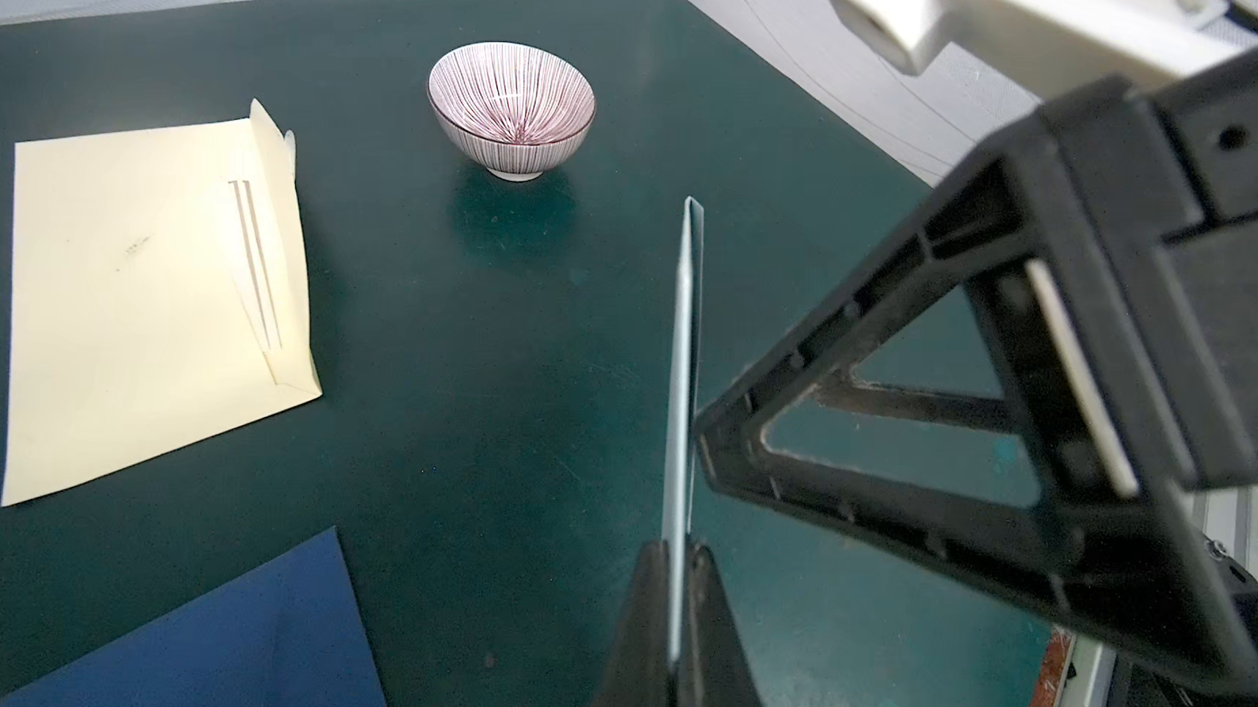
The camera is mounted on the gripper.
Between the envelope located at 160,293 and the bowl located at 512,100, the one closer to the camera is the envelope.
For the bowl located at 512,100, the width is 11.6 centimeters.
